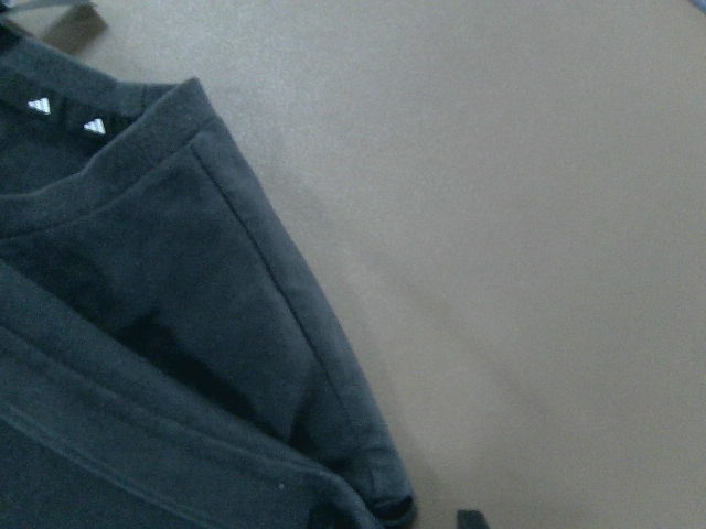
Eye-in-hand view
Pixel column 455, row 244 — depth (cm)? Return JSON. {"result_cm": 17.1}
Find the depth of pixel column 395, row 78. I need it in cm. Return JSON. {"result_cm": 18.4}
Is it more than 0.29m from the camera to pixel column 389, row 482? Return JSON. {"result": false}
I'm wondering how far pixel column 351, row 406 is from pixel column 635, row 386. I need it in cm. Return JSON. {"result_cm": 9.0}
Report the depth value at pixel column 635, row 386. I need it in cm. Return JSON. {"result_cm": 16.2}
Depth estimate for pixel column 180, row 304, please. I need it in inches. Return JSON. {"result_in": 6.4}
